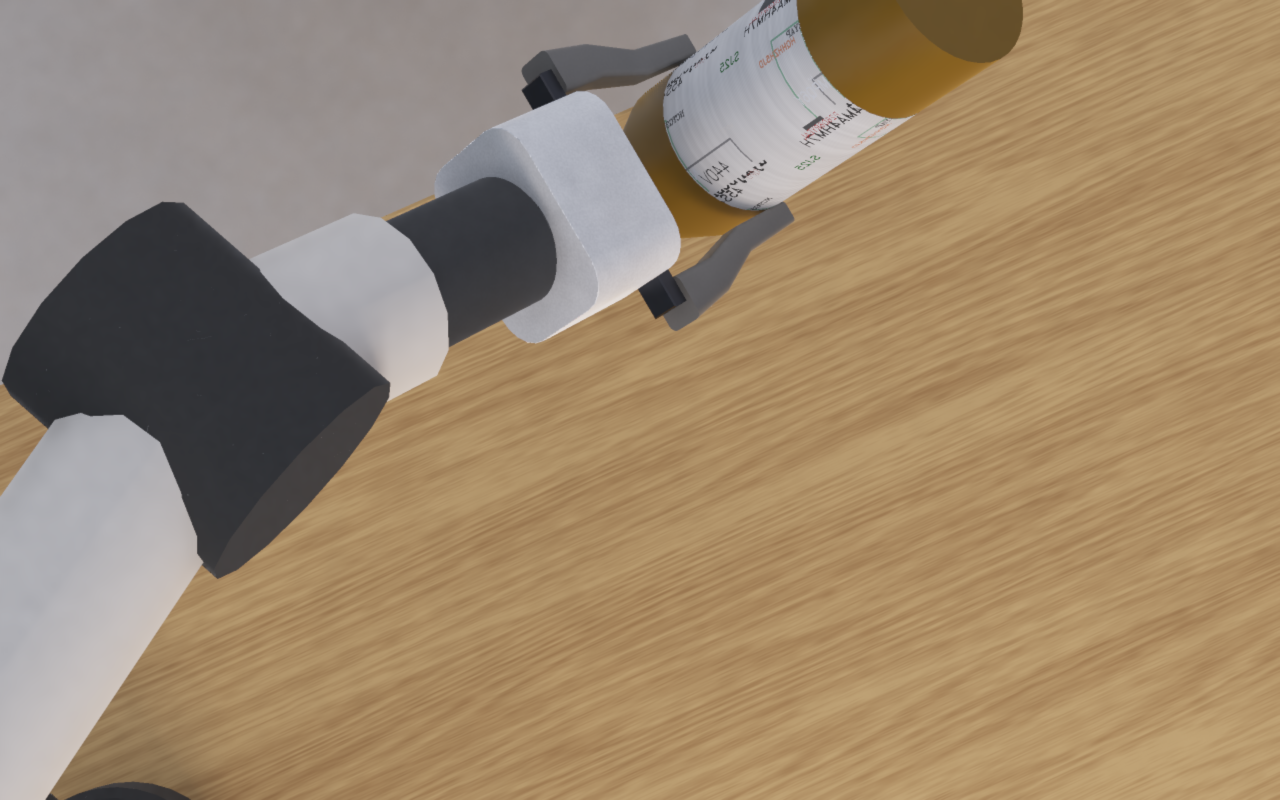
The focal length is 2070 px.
Estimate the camera's range to the spot at pixel column 118, row 788.
About 862 mm from the camera.
Estimate the camera's range to the bottle at column 802, row 96.
About 666 mm from the camera.
Estimate the camera's range to the spot at pixel column 755, row 53.
About 676 mm from the camera.
Estimate the camera's range to the spot at pixel column 203, row 481.
About 546 mm from the camera.
Estimate the camera's range to the spot at pixel column 822, row 282.
About 915 mm from the camera.
Estimate the camera's range to the spot at pixel column 913, row 30.
About 628 mm from the camera.
Give the 3D distance separating the bottle at column 802, row 96 and the spot at pixel column 763, row 226.
Around 65 mm.
